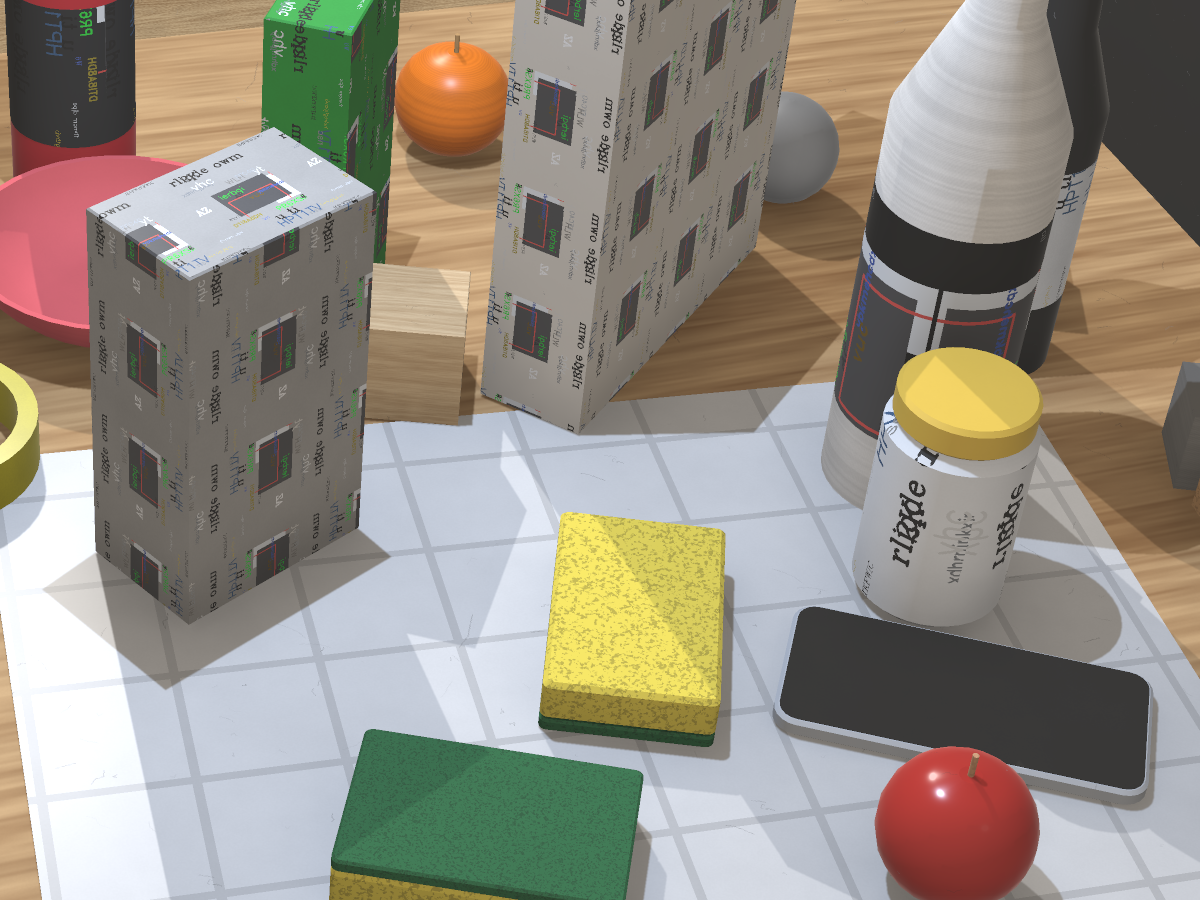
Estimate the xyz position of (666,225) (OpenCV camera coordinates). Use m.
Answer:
(0.030, -0.101, 1.185)

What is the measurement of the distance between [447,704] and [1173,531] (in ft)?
1.149

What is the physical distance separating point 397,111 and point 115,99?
6.11 inches

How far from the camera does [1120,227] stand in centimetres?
136.8

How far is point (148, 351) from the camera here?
39.21 inches

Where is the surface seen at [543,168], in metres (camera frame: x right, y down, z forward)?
(-0.024, -0.119, 1.113)

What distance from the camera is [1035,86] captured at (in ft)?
3.409

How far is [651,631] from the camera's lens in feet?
3.444

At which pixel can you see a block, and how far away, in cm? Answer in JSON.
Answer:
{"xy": [416, 343], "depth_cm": 115.2}

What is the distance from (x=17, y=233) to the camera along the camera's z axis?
1.237 metres

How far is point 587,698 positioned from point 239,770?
0.137m

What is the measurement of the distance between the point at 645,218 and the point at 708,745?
25.1 cm

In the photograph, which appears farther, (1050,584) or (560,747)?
(1050,584)

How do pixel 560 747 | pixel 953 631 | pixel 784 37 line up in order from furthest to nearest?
1. pixel 784 37
2. pixel 953 631
3. pixel 560 747

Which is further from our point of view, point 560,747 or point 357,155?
point 357,155

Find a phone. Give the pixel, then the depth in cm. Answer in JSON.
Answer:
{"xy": [966, 702], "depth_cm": 106.1}

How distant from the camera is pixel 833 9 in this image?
1520 mm

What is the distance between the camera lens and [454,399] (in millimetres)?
1172

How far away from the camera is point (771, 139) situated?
127.4 centimetres
